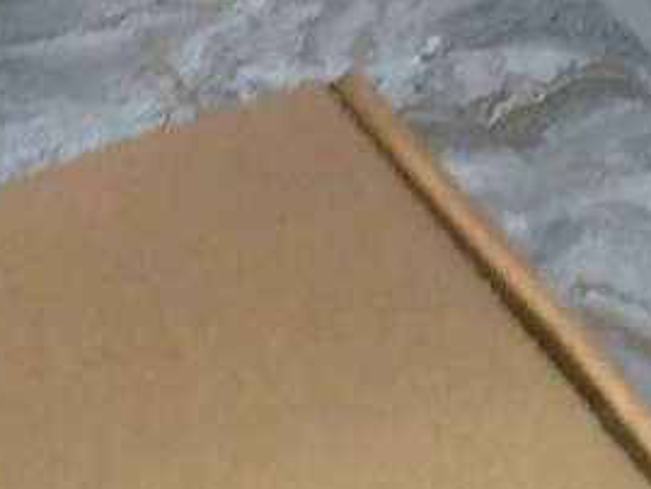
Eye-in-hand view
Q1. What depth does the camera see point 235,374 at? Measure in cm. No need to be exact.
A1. approximately 14 cm

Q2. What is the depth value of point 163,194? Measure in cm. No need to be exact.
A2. approximately 17 cm

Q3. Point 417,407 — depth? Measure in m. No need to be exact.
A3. approximately 0.14 m

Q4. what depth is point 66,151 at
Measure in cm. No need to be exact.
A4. approximately 24 cm

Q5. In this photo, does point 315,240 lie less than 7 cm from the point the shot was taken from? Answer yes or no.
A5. no

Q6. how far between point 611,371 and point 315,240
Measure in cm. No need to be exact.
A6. approximately 5 cm

